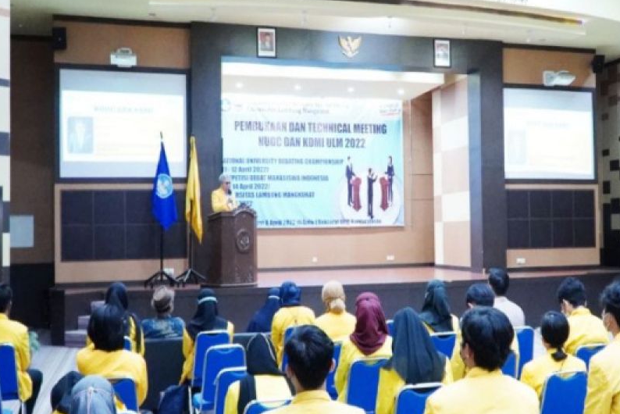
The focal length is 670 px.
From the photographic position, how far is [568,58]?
11.3 metres

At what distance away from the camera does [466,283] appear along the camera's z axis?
9.47m

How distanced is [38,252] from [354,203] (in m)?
5.24

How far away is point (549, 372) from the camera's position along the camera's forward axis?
3.10 metres

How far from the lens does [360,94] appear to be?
1213 centimetres

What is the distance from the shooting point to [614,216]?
40.3 ft

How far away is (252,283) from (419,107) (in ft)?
19.5

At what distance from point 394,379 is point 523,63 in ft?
30.2

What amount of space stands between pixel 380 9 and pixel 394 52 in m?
1.49

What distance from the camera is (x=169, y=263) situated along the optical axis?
9883 millimetres

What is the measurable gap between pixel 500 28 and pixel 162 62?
16.4 feet

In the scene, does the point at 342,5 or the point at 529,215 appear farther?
the point at 529,215

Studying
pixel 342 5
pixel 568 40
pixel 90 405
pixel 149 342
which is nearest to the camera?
pixel 90 405

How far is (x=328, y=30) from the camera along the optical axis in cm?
1021

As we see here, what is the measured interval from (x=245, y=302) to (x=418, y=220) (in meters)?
5.32

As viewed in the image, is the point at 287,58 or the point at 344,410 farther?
the point at 287,58

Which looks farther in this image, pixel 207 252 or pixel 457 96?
pixel 457 96

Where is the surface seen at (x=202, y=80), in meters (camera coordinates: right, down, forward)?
(-1.53, -1.82, 9.79)

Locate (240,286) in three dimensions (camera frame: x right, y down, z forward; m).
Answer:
(-0.85, 0.99, 8.44)

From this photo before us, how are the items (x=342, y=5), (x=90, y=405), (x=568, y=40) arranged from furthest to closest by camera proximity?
(x=568, y=40) > (x=342, y=5) > (x=90, y=405)

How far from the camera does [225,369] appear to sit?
3530mm

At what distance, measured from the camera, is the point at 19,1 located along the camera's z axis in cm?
900

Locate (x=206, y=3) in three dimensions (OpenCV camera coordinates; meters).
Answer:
(-1.32, -2.63, 8.80)
